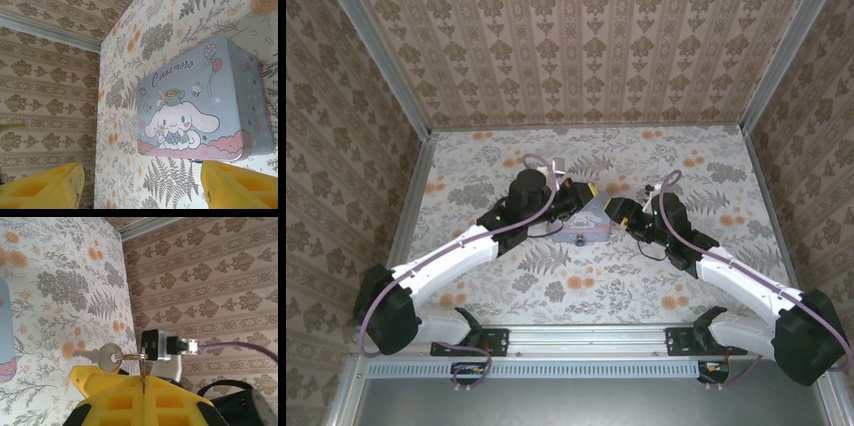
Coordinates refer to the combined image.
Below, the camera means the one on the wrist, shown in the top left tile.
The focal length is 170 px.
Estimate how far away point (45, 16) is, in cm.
66.4
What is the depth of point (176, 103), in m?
0.219
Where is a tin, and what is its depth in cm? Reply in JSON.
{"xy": [195, 105], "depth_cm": 19.3}
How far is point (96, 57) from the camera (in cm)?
85.1
